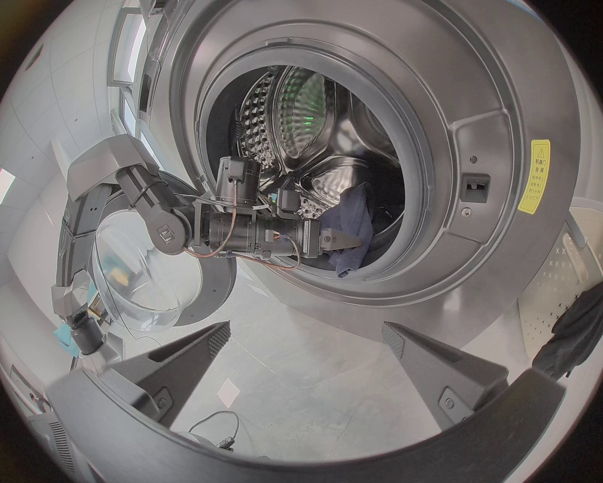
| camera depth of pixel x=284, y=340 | 525 mm |
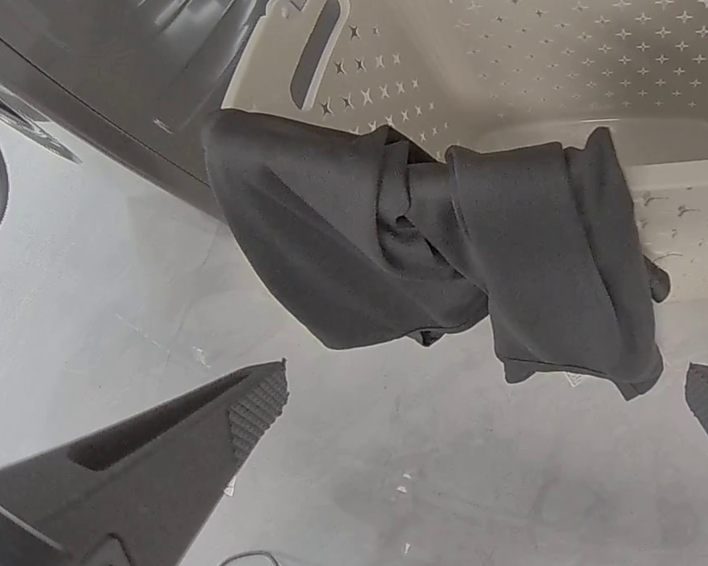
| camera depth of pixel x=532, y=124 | 494 mm |
